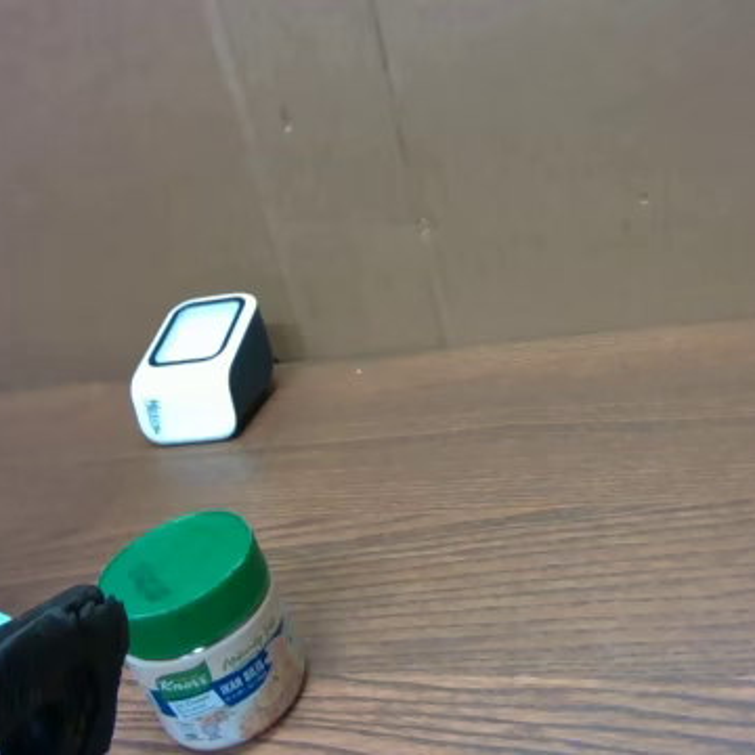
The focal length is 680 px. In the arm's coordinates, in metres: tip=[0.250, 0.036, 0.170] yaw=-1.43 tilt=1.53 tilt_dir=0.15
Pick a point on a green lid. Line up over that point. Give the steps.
Green lid: pixel (189, 575)
Going straight down, the gripper lands: below the image
Error right in the image ≈ -0.138 m
Error up in the image ≈ 0.143 m
Image right, in the arm's axes = (cos(yaw), sin(yaw)) = (cos(-1.43), sin(-1.43)) = (0.140, -0.990)
Image up, in the arm's axes = (-sin(yaw), cos(yaw)) = (0.990, 0.140)
Move = error right * image right + error up * image up = -0.138 * (0.140, -0.990) + 0.143 * (0.990, 0.140) = (0.122, 0.157) m
Target = tip + move = (0.250, 0.036) + (0.122, 0.157) = (0.372, 0.193) m
Distance to move = sqrt(0.122^2 + 0.157^2) = 0.199 m
Lined up to begin with (within 0.02 m)? 0.199 >= 0.02, so no
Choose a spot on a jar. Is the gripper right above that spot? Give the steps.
Jar: pixel (217, 663)
Going straight down, the gripper lands: below the image
Error right in the image ≈ -0.131 m
Error up in the image ≈ 0.124 m
Image right, in the arm's axes = (cos(yaw), sin(yaw)) = (cos(-1.43), sin(-1.43)) = (0.140, -0.990)
Image up, in the arm's axes = (-sin(yaw), cos(yaw)) = (0.990, 0.140)
Move = error right * image right + error up * image up = -0.131 * (0.140, -0.990) + 0.124 * (0.990, 0.140) = (0.104, 0.147) m
Target = tip + move = (0.250, 0.036) + (0.104, 0.147) = (0.354, 0.183) m
Distance to move = sqrt(0.104^2 + 0.147^2) = 0.180 m
Lined up (within 0.02 m)? 0.180 >= 0.02, so no
